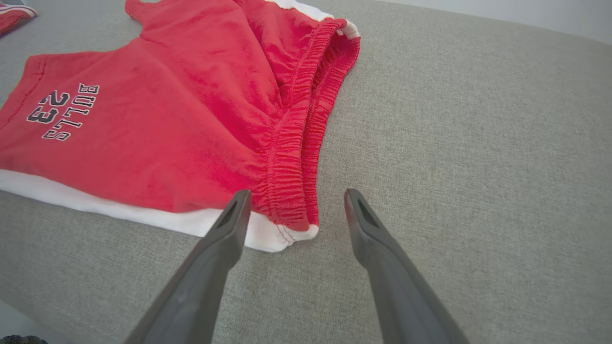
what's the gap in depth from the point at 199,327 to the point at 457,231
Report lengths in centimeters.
The point at 457,231 sits 7.8cm further back.
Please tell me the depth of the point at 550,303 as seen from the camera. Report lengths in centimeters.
Depth: 11.6cm.
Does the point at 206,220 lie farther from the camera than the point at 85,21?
No.
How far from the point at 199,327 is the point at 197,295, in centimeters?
Looks like 0.8cm.
